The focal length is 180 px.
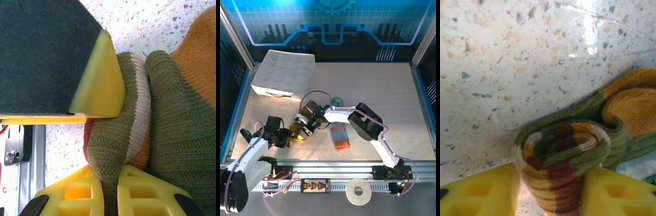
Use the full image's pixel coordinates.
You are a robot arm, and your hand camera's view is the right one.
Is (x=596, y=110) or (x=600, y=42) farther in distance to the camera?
(x=596, y=110)

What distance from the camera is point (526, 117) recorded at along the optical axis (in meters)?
0.08

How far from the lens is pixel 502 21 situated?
53 mm

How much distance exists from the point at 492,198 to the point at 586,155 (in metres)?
0.04

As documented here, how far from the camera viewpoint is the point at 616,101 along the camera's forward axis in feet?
0.29

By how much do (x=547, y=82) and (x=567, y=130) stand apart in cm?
2.8

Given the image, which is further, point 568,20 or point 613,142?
point 613,142

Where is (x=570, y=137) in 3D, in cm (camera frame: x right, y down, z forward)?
(1.1, 1.5, 8.9)

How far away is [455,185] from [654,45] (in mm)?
111

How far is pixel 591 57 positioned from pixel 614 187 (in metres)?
0.06

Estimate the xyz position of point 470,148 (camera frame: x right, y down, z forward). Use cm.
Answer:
(-3.6, 1.8, 7.9)

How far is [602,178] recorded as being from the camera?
7.2 cm

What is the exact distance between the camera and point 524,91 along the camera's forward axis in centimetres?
7.3

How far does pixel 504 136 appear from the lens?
0.08m

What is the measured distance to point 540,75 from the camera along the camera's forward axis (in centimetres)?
7.1

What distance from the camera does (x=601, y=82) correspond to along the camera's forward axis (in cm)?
8.9
